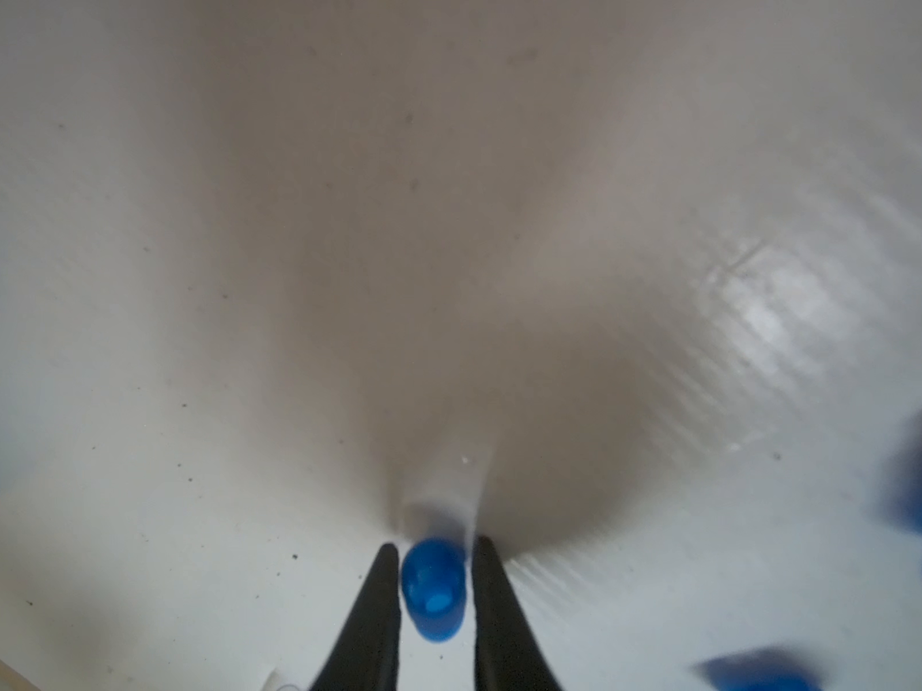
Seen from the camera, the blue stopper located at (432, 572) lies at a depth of 4.0 inches.
